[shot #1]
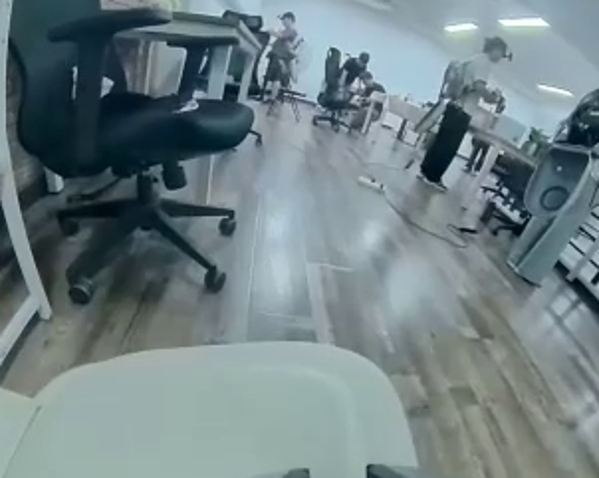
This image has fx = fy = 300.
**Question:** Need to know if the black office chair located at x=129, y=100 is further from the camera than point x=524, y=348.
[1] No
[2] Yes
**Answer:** 1

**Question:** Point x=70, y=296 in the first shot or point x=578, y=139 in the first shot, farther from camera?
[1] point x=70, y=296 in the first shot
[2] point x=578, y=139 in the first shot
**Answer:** 2

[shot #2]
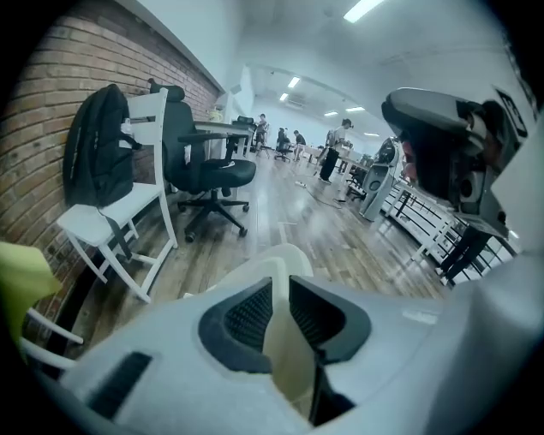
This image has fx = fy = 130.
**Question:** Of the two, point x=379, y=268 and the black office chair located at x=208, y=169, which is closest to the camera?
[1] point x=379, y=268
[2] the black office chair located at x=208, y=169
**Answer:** 2

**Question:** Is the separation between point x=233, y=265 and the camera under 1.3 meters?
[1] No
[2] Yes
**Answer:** 2

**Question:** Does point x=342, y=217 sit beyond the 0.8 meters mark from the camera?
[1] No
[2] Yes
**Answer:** 2

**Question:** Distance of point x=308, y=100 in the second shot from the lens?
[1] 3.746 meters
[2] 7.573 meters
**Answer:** 1

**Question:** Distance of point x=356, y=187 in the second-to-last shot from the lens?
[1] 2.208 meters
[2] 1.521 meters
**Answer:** 1

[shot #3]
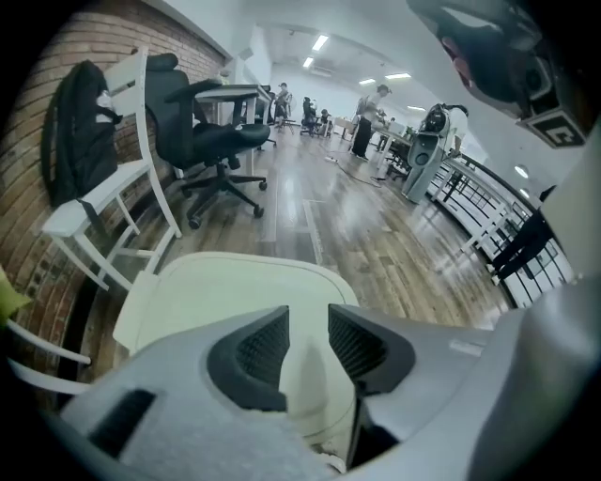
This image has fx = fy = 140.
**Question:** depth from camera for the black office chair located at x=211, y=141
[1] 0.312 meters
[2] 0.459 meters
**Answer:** 2

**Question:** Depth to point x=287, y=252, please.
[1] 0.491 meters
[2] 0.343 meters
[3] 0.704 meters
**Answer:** 3

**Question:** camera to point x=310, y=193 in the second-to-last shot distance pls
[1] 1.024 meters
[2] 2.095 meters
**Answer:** 2

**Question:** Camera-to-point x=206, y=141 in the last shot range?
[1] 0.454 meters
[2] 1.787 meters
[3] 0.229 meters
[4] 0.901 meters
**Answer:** 1

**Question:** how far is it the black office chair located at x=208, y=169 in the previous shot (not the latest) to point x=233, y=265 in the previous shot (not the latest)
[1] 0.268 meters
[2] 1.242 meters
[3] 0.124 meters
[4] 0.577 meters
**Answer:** 4

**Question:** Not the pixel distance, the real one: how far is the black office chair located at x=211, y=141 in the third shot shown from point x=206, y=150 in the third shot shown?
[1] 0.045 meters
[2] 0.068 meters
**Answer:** 1

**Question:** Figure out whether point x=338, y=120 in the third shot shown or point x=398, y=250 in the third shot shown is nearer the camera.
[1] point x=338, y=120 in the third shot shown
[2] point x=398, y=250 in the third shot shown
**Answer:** 2

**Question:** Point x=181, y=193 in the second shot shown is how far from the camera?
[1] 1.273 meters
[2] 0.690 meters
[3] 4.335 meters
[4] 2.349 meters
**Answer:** 1

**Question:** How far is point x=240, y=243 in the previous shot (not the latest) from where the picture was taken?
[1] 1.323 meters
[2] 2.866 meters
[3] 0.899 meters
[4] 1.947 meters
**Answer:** 3

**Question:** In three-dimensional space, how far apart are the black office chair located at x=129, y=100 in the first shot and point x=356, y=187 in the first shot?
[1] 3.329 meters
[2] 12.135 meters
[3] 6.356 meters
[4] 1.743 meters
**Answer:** 4

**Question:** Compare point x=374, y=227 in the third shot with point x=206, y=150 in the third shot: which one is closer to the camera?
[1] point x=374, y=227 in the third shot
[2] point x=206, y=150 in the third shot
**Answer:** 2

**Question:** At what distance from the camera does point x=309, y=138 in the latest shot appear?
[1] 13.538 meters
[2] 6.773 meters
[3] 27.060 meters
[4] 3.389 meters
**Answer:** 4

